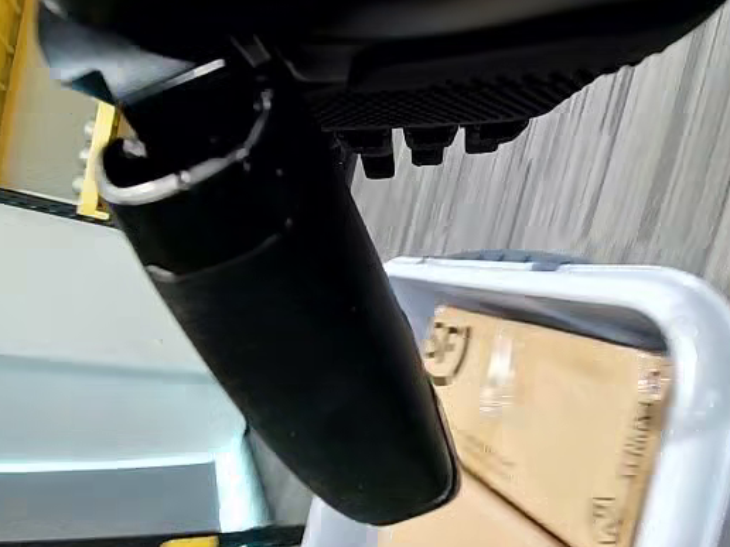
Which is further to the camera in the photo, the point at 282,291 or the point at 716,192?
the point at 716,192

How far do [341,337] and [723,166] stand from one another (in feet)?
2.579

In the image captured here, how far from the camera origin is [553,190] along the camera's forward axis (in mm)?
927

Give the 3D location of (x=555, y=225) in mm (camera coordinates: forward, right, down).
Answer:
(901, 412, -106)

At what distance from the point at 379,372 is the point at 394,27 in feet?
0.173

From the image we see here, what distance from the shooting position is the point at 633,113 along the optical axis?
2.565 feet

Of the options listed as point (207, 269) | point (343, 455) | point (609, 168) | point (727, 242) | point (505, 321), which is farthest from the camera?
point (609, 168)

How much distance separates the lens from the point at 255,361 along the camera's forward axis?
0.227ft

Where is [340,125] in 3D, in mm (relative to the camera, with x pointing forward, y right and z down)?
(79, -4, -27)

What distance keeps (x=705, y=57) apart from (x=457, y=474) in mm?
881

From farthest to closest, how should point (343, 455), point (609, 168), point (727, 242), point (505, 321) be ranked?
point (609, 168), point (727, 242), point (505, 321), point (343, 455)

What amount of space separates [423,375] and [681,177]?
2.591ft

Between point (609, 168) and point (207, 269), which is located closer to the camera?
point (207, 269)

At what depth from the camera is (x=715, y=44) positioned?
662mm

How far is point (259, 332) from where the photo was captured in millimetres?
66

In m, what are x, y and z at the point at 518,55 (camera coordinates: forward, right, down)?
(0.054, 0.020, -0.028)

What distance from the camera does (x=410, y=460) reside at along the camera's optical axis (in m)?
0.089

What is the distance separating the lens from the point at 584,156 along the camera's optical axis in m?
0.866

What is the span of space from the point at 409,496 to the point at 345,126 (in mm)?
81

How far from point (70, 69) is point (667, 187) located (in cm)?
84.0

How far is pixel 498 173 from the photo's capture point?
1128 mm

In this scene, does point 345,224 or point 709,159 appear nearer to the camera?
point 345,224

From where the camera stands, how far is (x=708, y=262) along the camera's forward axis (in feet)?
1.986
